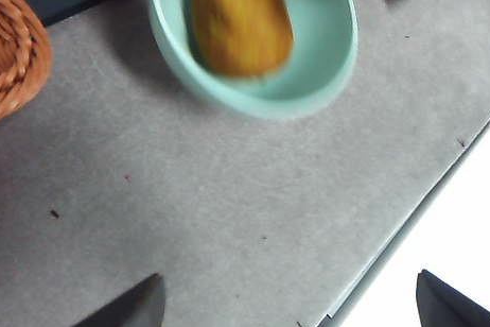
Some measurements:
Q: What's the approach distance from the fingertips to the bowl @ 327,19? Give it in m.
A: 0.240
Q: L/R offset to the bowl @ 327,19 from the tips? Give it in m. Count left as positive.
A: -0.023
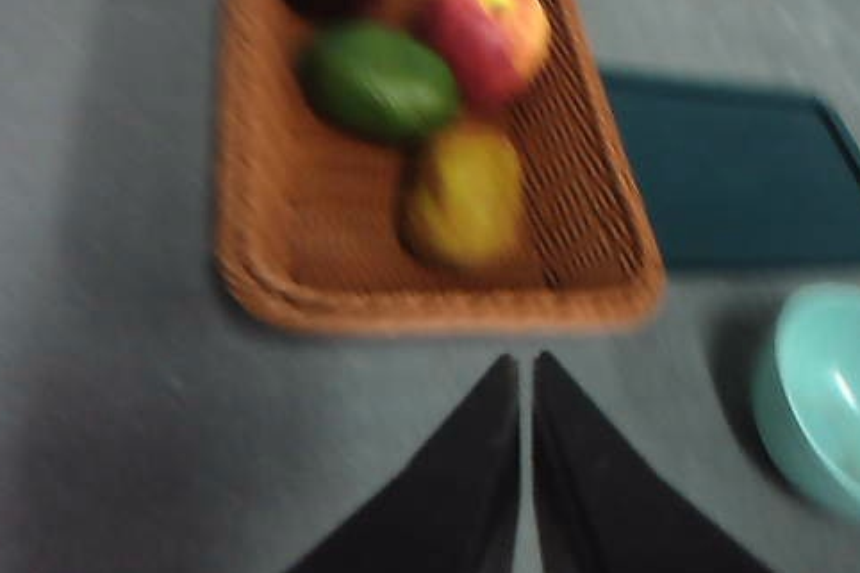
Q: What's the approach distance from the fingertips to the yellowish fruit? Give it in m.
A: 0.237
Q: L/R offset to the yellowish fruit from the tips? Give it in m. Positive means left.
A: +0.029
